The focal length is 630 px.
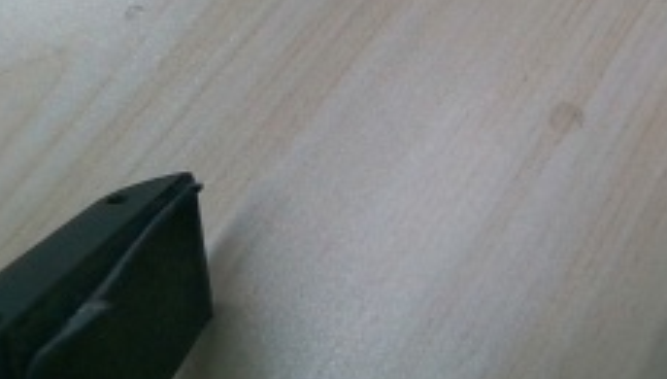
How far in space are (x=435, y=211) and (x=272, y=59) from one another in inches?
1.72

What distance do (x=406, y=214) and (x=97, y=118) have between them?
2.34 inches

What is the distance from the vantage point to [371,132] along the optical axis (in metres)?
0.113

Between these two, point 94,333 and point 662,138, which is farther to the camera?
point 662,138

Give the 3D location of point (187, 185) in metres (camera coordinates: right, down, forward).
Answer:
(-0.018, -0.001, 0.085)

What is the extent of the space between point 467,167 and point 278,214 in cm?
3.3

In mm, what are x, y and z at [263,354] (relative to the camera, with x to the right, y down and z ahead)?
(-10, 25, 101)

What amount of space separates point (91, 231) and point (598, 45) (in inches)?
3.57

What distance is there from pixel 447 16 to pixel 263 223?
0.053 m

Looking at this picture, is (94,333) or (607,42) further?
(607,42)

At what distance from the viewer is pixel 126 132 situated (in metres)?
0.121

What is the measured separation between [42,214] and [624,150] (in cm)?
10.0

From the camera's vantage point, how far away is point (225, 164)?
115mm

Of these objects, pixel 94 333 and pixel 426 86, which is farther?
pixel 426 86

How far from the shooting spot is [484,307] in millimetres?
97

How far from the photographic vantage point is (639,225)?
98 millimetres

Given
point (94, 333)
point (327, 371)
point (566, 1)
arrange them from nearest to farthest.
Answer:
point (94, 333), point (327, 371), point (566, 1)

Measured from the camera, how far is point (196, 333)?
9.5cm

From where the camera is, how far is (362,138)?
0.370ft

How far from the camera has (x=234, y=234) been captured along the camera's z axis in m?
0.109

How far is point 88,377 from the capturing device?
0.222ft

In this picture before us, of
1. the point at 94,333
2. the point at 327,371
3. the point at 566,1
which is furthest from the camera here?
the point at 566,1

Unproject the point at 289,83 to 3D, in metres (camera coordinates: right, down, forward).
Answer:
(-0.008, -0.020, 0.120)
